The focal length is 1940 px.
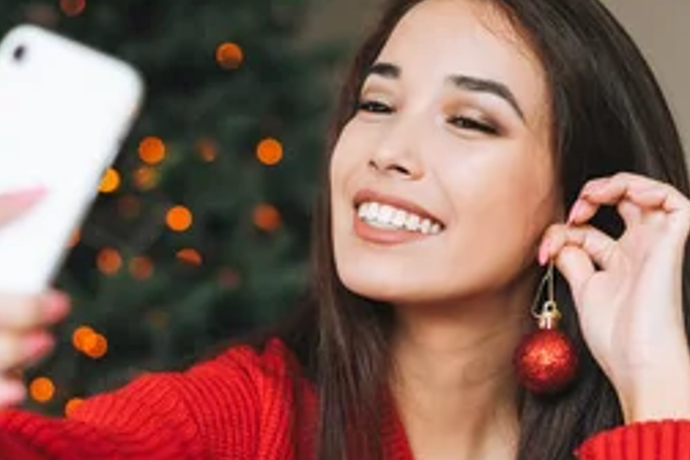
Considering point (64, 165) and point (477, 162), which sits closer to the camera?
point (64, 165)

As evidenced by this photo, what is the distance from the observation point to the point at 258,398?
5.20 ft

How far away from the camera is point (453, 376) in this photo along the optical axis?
5.51 ft

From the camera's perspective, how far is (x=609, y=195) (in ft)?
5.18

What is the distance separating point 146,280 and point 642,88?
47.5 inches

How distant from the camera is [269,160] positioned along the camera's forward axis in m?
2.88

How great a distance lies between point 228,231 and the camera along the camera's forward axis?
291cm

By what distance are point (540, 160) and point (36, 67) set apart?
768mm

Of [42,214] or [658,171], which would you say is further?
[658,171]

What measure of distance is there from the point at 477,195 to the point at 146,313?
1287 mm

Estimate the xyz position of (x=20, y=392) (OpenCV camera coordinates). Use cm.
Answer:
(-16, 8, 94)

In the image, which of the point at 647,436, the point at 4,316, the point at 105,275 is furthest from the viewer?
the point at 105,275

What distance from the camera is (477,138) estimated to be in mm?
1604

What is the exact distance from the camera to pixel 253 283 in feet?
9.14

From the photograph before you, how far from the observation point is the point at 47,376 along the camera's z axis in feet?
9.21

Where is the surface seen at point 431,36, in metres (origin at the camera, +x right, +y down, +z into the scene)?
(0.07, -0.16, 1.64)

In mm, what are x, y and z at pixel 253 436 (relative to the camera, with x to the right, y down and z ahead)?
(-74, 167, 1562)

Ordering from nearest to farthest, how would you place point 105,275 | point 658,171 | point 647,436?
point 647,436, point 658,171, point 105,275

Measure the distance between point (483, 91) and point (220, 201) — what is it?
48.8 inches

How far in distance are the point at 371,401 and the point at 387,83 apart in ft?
0.87

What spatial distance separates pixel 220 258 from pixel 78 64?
1929 mm

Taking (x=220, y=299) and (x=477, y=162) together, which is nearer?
(x=477, y=162)

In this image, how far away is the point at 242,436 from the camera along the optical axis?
1.55m
